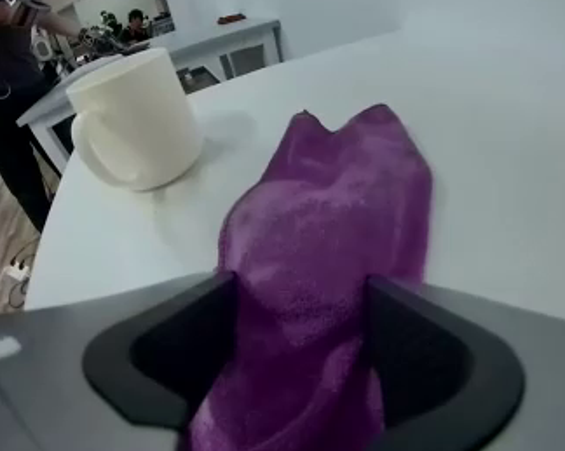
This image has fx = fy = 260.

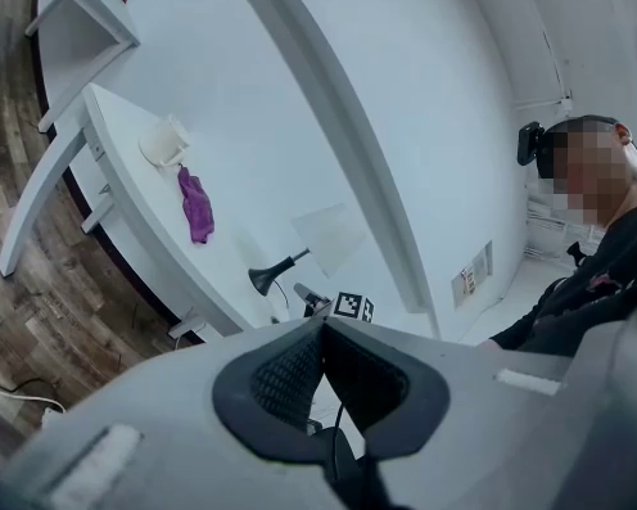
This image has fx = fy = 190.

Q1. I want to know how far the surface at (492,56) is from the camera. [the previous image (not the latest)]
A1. From where the picture was taken, the surface at (492,56) is about 25.3 cm away.

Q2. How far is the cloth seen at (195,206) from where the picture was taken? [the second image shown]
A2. Looking through the camera, the cloth seen at (195,206) is about 40.1 cm away.

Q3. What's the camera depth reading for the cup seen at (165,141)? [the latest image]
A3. Judging by eye, the cup seen at (165,141) is 29.6 cm from the camera.

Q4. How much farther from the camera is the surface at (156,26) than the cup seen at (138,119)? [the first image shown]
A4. Relative to the cup seen at (138,119), the surface at (156,26) is further back by 246.8 cm.

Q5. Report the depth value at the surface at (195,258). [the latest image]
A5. In camera coordinates, the surface at (195,258) has a depth of 34.4 cm.

